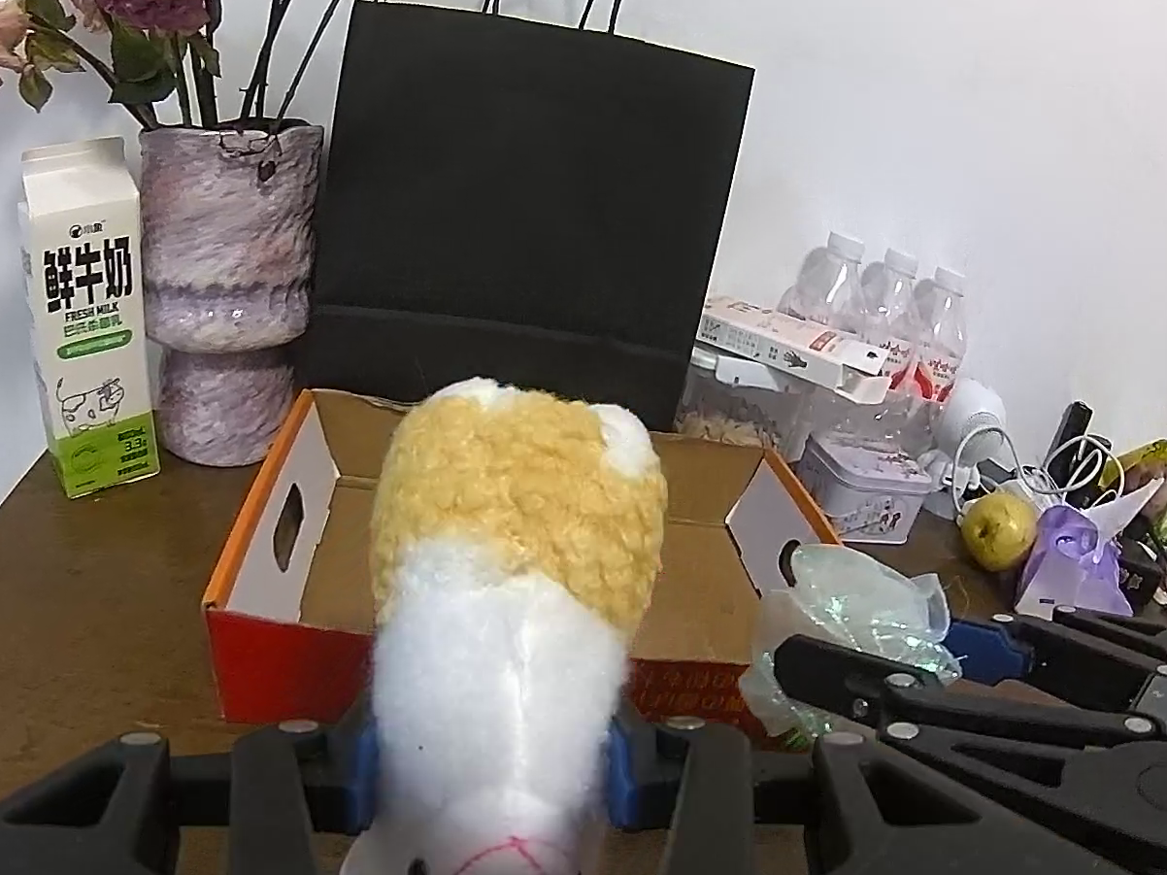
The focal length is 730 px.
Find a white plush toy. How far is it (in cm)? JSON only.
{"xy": [516, 509], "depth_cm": 12.2}
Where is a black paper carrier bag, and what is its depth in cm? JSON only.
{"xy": [526, 197], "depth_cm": 41.6}
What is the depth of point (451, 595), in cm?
11.8
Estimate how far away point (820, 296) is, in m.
0.538
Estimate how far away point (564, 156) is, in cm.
40.3
